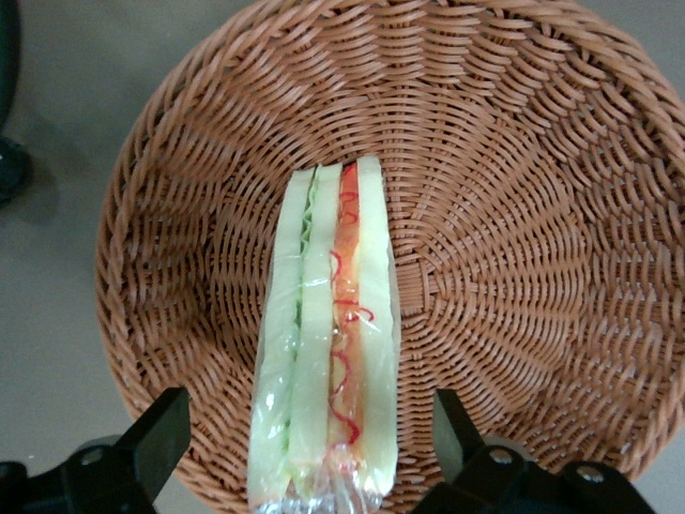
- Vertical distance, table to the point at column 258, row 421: 11.1 cm
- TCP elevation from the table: 9.0 cm
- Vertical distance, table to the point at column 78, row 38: 0.0 cm
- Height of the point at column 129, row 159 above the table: 5.2 cm
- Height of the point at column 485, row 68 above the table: 2.5 cm
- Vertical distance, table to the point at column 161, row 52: 0.0 cm
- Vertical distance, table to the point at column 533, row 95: 2.4 cm
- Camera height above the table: 24.1 cm
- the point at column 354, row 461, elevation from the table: 12.1 cm
